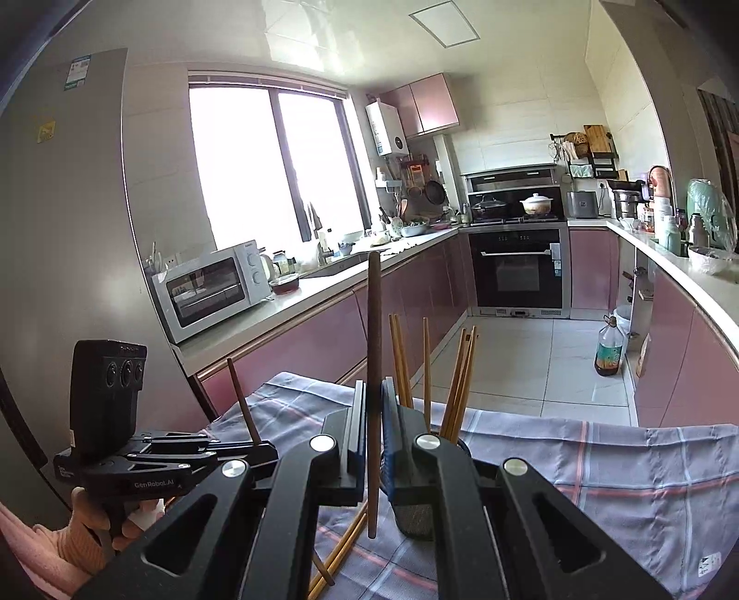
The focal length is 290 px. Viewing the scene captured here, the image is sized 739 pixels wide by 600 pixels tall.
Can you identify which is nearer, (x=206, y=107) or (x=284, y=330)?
(x=284, y=330)

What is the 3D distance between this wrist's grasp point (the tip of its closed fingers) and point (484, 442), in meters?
0.29

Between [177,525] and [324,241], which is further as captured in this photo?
[324,241]

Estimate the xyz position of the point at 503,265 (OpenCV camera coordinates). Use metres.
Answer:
(1.066, -0.439, 2.090)

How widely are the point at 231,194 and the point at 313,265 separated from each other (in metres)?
0.67

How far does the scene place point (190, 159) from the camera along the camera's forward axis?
3.452ft

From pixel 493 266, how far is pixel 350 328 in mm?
1519

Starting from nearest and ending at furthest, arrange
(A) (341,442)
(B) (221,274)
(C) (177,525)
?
(C) (177,525) < (A) (341,442) < (B) (221,274)

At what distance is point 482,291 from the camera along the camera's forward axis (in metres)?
2.30

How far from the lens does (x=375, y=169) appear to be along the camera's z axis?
220.6cm

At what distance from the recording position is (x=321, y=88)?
5.624 feet

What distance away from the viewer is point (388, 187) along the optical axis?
2268mm

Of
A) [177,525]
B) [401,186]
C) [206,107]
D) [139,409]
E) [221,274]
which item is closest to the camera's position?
[177,525]

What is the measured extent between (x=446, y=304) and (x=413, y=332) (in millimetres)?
549

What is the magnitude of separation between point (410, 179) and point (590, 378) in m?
2.29

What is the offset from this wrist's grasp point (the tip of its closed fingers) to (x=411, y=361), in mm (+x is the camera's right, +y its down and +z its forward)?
(233, 205, 1510)

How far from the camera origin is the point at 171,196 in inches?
39.47

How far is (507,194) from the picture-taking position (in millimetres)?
2118

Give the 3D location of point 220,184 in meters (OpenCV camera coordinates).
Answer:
(-0.843, -0.756, 1.292)

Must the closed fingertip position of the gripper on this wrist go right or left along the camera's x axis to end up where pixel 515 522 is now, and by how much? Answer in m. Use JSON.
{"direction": "right", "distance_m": 0.033}

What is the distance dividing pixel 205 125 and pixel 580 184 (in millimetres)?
2846

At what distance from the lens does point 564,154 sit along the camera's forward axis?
5.694 ft

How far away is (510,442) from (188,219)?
1.48 metres

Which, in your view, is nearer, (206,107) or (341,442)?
(341,442)

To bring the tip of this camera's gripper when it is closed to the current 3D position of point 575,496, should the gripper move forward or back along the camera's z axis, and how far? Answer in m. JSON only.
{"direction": "forward", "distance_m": 0.079}

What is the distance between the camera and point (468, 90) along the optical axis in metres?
1.95

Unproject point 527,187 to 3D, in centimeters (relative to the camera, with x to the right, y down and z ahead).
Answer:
(135.6, -115.6, 199.9)
